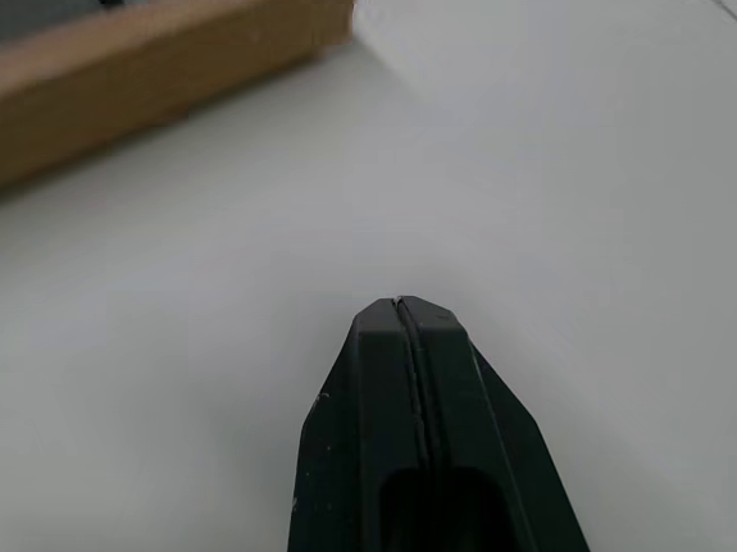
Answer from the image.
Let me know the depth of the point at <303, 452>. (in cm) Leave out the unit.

6.2

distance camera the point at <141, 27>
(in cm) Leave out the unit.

10.5

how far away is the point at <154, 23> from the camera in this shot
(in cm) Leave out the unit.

10.5

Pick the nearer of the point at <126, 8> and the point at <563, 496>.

point at <563, 496>

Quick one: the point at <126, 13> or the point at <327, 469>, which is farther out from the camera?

point at <126, 13>

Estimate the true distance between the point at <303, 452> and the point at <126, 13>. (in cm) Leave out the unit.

10.0

